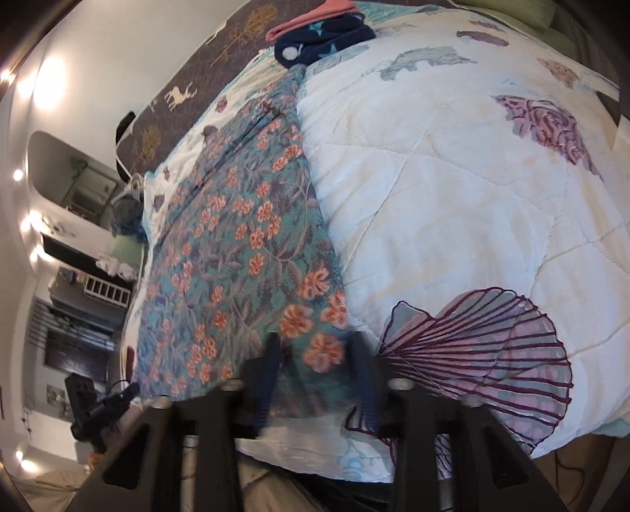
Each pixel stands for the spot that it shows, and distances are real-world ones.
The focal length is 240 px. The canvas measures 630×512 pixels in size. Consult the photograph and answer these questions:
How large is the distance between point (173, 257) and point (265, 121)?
23.3 cm

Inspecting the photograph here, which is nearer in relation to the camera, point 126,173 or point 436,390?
point 436,390

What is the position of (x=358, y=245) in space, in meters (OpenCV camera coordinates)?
(0.022, -0.017, 0.128)

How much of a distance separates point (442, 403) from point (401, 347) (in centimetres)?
3.7

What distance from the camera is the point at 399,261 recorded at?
112mm

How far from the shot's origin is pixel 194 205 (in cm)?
31.7

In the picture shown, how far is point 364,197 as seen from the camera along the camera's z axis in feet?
0.45

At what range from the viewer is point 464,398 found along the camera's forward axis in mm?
78

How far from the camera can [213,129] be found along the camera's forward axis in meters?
0.77

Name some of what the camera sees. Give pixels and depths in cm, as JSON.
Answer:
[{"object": "quilt", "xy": [452, 196], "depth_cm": 10.3}]

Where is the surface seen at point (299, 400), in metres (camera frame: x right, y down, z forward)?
(-0.009, 0.066, 0.118)

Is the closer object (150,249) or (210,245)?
(210,245)

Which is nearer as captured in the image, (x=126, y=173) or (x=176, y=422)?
(x=176, y=422)

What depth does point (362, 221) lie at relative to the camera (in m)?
0.13

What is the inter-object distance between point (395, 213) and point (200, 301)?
189mm

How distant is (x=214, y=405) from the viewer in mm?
67

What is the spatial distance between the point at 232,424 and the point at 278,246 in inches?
4.68

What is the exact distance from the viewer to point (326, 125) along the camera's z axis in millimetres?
189
